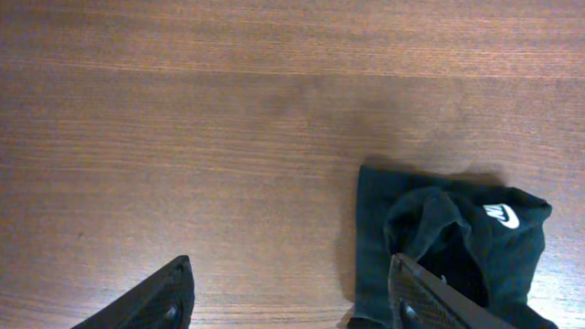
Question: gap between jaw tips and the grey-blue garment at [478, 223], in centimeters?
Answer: 23.0

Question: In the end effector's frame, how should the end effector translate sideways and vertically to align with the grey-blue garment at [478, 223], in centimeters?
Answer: right 16.2 / down 8.7

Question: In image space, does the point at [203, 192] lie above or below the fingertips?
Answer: above

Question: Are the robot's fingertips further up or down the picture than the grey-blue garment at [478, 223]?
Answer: down

